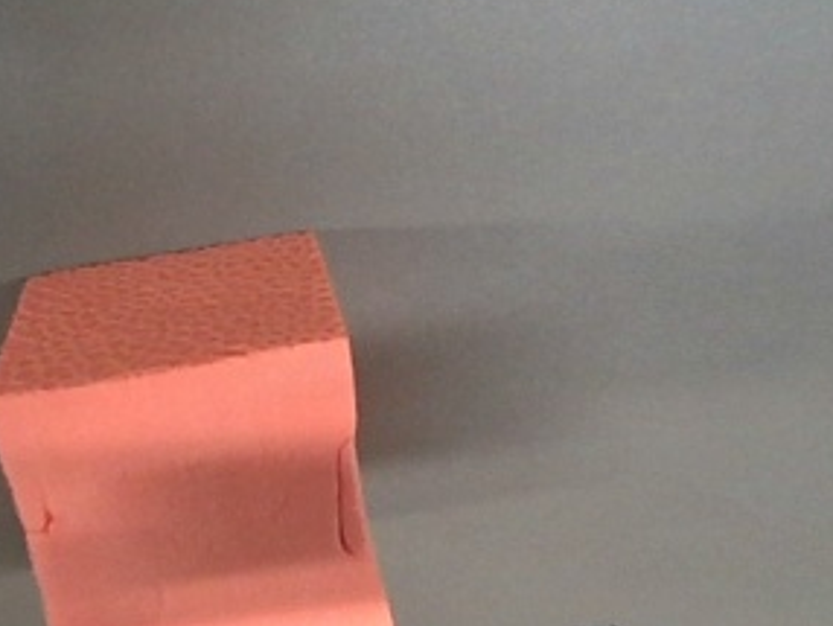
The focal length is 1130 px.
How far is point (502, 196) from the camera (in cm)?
22.8
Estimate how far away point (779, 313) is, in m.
0.241
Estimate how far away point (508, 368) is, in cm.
24.0
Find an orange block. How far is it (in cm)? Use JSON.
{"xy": [193, 476], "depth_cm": 18.5}
